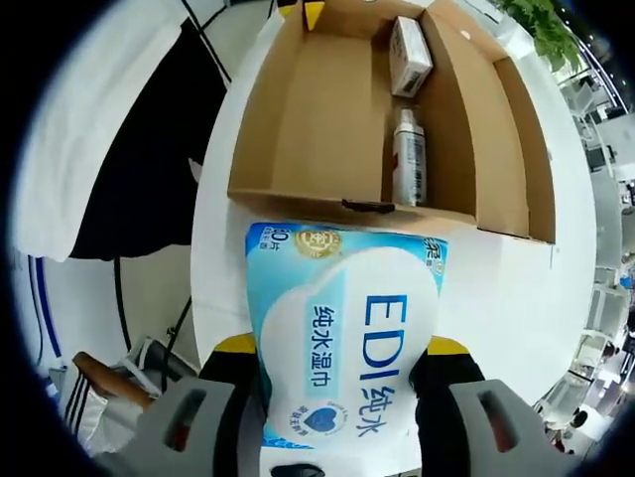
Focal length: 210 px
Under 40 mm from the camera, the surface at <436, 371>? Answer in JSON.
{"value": false}
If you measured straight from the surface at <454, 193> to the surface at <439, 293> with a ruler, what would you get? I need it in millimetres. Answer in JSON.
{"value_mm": 94}
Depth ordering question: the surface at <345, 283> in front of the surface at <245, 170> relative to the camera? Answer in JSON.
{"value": true}
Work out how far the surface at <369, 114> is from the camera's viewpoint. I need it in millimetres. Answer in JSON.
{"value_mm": 197}
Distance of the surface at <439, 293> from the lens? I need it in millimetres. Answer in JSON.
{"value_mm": 81}
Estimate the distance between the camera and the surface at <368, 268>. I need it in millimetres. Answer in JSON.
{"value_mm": 74}
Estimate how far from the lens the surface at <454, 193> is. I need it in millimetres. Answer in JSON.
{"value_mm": 137}
